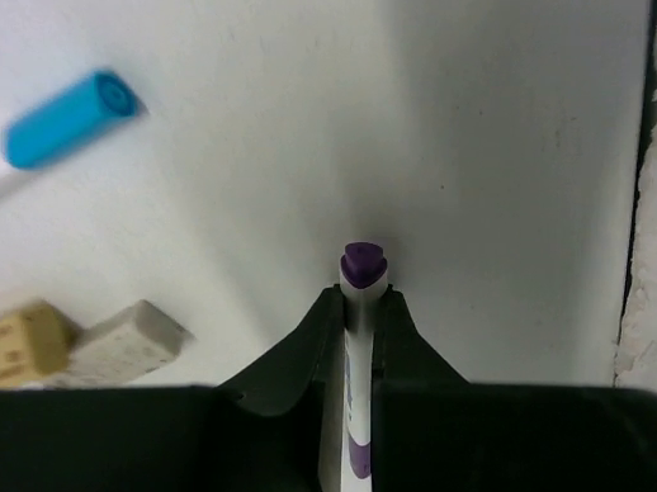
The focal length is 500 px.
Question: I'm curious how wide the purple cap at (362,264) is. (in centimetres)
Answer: 1.3

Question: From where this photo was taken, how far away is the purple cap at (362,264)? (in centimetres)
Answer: 13.0

